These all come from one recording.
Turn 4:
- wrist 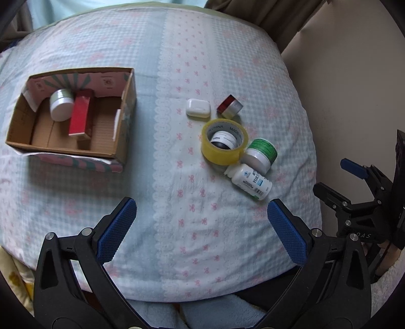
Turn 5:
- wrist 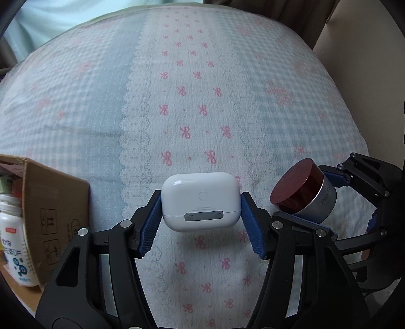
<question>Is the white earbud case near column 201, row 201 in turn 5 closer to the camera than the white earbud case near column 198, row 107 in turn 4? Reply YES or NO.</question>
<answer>YES.</answer>
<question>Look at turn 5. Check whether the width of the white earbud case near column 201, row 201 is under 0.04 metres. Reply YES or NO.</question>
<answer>NO.</answer>
